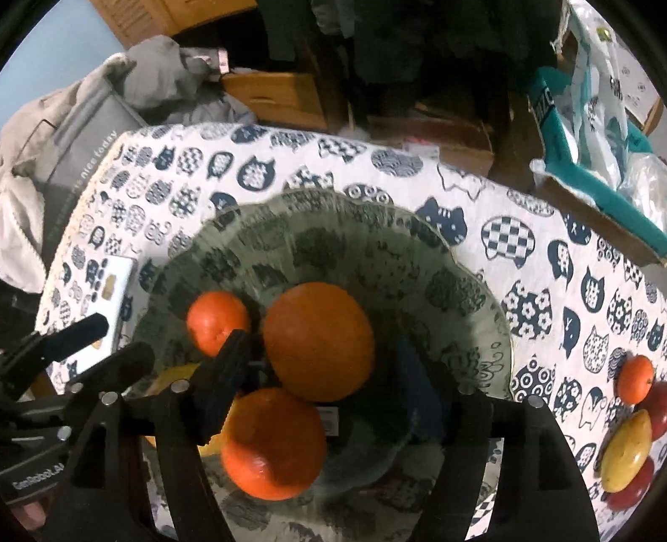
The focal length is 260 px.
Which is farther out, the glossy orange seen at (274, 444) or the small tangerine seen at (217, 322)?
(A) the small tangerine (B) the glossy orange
(A)

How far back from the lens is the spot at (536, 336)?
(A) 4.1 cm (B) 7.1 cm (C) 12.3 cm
(C)

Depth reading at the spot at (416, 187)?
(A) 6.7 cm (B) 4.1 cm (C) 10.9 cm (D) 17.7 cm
(D)

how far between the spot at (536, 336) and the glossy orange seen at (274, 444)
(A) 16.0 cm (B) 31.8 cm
(A)

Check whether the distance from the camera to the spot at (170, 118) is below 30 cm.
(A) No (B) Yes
(A)

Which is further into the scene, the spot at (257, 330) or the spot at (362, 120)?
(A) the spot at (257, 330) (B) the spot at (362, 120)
(B)

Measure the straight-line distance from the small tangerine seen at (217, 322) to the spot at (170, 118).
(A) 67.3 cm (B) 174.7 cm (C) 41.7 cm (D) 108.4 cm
(A)

